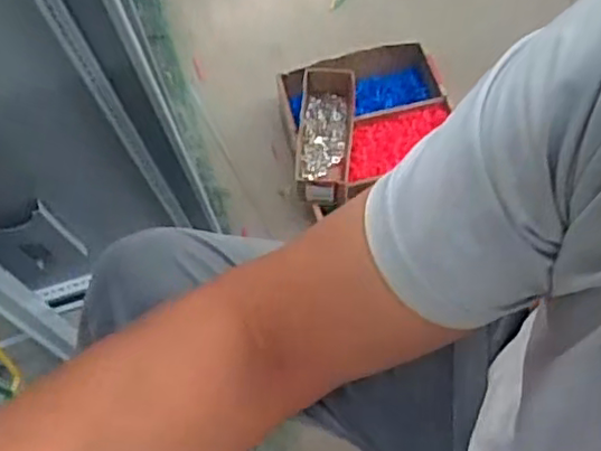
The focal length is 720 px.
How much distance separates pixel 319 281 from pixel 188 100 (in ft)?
4.265

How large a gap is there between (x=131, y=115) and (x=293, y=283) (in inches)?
20.11

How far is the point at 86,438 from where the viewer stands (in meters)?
0.319

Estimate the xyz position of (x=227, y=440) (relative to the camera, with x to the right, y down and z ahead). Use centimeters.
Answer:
(-3.7, 10.8, 36.1)

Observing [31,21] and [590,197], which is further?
[31,21]

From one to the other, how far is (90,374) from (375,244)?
0.144 m

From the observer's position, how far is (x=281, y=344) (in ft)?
1.203

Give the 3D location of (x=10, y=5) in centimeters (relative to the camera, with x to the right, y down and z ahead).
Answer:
(-23.8, -18.1, 62.3)

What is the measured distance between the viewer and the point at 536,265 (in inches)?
12.38

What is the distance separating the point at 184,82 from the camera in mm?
1598

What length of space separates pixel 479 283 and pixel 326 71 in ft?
3.294

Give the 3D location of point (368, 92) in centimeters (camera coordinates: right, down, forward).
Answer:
(13.6, -26.2, 143.9)

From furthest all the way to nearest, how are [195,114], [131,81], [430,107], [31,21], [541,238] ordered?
[195,114]
[430,107]
[131,81]
[31,21]
[541,238]

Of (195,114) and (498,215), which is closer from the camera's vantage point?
(498,215)

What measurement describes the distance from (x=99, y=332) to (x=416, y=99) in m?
0.899

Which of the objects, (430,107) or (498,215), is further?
(430,107)

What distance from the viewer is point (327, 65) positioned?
1298mm

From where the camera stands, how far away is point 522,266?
0.315m

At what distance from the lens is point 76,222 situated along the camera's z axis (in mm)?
1026

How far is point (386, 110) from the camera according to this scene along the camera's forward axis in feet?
4.461

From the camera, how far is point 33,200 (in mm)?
954

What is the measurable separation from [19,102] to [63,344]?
381 mm

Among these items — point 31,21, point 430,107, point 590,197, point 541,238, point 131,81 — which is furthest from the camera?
point 430,107
